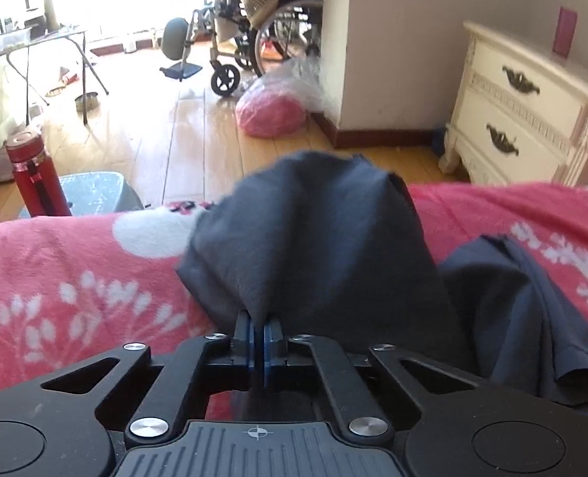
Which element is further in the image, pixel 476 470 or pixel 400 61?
pixel 400 61

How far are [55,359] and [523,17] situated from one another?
1.56 meters

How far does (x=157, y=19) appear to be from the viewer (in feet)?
7.03

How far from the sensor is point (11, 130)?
4.414 feet

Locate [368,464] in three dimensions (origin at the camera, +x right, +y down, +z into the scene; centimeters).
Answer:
(1.3, 3.8, 5.3)

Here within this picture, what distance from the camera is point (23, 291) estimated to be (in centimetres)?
21.4

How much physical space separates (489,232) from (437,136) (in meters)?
1.12

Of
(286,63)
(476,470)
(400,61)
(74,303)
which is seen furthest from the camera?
(286,63)

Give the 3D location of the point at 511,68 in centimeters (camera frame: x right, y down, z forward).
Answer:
(56.9, -43.0, 76.0)

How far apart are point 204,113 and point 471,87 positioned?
1062 mm

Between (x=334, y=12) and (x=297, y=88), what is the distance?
0.33m

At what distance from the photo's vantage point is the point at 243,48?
1482mm

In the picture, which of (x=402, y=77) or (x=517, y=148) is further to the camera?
(x=402, y=77)

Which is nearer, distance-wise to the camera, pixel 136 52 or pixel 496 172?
pixel 496 172

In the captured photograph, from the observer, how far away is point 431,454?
0.05 metres

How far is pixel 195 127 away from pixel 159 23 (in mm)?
1430

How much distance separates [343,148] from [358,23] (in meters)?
0.46

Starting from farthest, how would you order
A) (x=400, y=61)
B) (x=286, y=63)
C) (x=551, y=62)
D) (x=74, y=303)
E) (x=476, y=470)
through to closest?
(x=286, y=63)
(x=400, y=61)
(x=551, y=62)
(x=74, y=303)
(x=476, y=470)

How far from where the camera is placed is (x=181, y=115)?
1.48 metres

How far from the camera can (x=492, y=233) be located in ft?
0.95

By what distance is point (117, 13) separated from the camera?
2.02m

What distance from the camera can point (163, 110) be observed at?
1515mm

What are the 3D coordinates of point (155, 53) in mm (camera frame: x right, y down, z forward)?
(-918, -1265, 2159)
